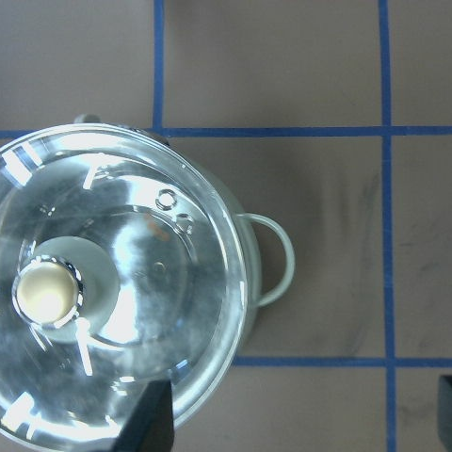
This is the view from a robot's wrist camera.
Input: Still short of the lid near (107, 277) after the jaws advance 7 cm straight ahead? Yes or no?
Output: yes
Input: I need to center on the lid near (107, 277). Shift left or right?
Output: Pretty sure it's left.
